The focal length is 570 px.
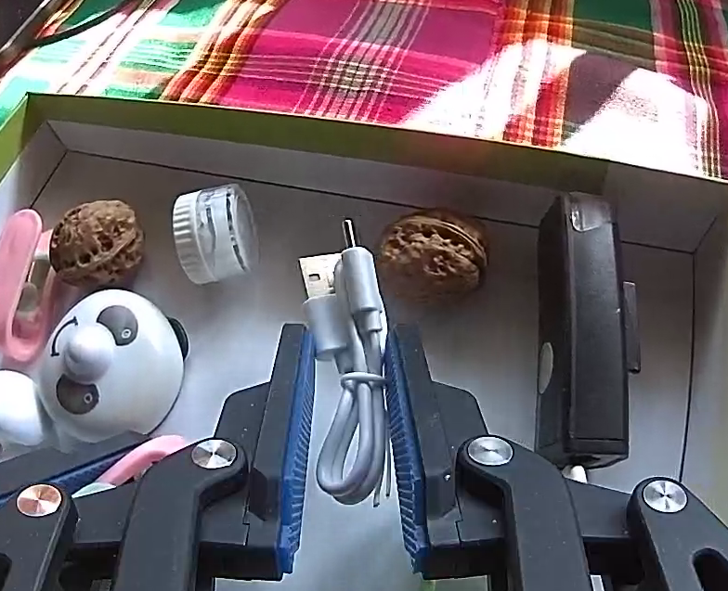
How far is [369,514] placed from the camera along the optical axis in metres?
0.138

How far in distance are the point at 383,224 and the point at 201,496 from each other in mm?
114

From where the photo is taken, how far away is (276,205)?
0.182 metres

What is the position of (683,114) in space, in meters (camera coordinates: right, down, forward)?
(0.119, -0.062, 0.179)

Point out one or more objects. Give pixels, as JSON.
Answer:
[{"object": "cable", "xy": [351, 384]}]

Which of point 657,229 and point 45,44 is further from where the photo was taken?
point 45,44

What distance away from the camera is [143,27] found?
0.247 meters

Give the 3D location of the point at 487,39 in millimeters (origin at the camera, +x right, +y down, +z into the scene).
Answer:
(51, -102, 210)

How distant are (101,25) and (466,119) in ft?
0.677

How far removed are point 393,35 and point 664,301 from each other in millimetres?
150

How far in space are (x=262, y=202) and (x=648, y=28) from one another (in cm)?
17.8

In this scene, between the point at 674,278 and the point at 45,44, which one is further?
the point at 45,44

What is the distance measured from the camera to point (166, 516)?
69 millimetres

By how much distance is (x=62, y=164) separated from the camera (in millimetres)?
206

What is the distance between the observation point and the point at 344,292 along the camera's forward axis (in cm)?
12.7

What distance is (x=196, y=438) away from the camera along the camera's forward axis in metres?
0.152

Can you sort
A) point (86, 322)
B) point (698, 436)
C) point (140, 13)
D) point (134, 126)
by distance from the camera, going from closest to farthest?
point (698, 436) → point (86, 322) → point (134, 126) → point (140, 13)

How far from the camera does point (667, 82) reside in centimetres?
18.6
